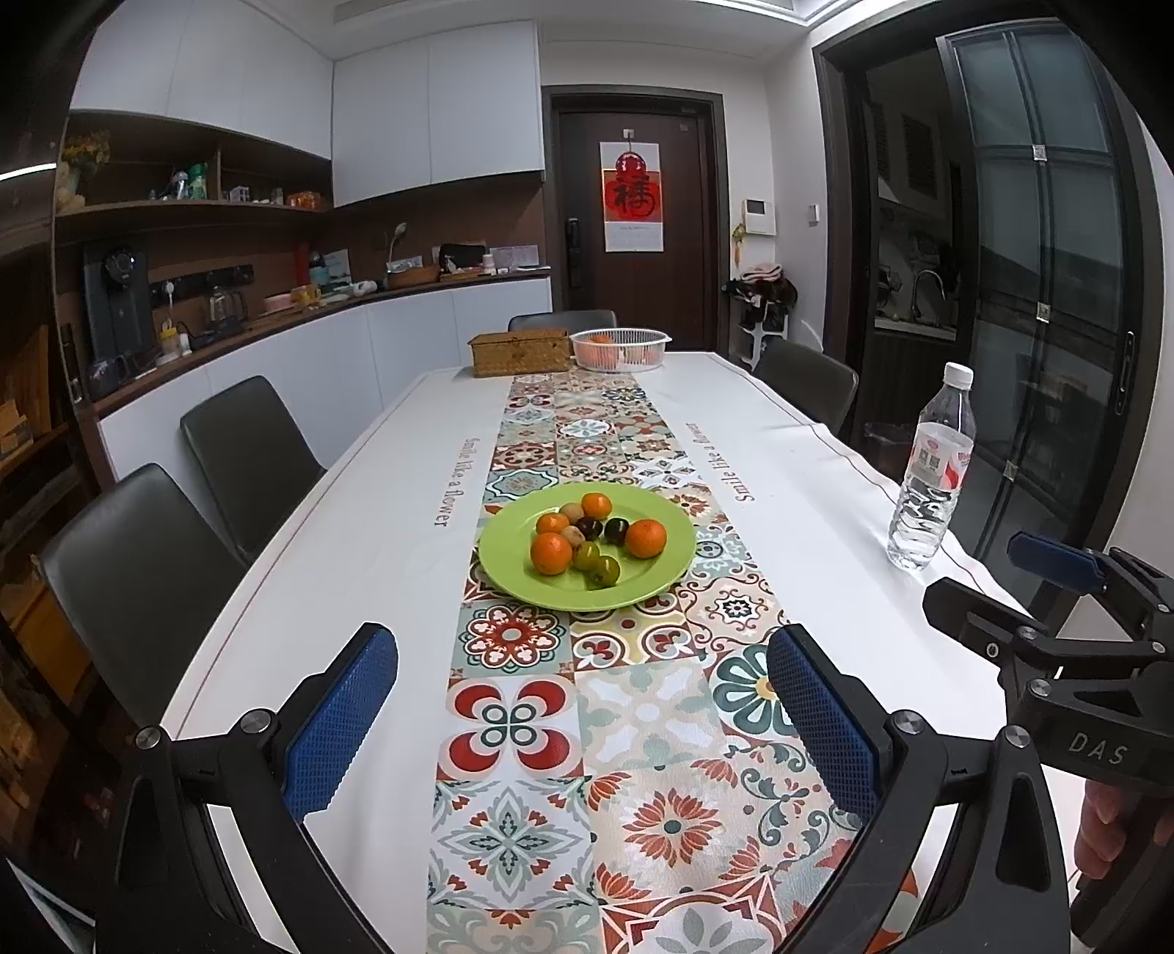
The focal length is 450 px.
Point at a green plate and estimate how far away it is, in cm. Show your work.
Location: (507, 538)
Opposite edges: (479, 550), (695, 543)
Apparent size = √((695 - 479)² + (550 - 543)²) = 216 px
Actual size ≈ 21.5 cm
Distance = focal length · actual size / apparent size = 450 · 21.5 / 216 = 44.8 cm
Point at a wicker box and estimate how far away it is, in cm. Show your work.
Location: (544, 349)
Opposite edges: (473, 356), (569, 348)
Apparent size = √((569 - 473)² + (356 - 348)²) = 96 px
Actual size ≈ 25.0 cm
Distance = focal length · actual size / apparent size = 450 · 25.0 / 96 = 117.2 cm
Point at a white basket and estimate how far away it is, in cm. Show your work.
Location: (629, 349)
Opposite edges: (574, 350), (664, 350)
Apparent size = 664 - 574 = 90 px
Actual size ≈ 23.4 cm
Distance = focal length · actual size / apparent size = 450 · 23.4 / 90 = 117.0 cm
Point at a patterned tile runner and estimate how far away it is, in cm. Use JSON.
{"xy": [629, 793], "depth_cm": 24.1}
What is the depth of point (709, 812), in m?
0.222
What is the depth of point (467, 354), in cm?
200.8
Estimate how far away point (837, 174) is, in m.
1.356
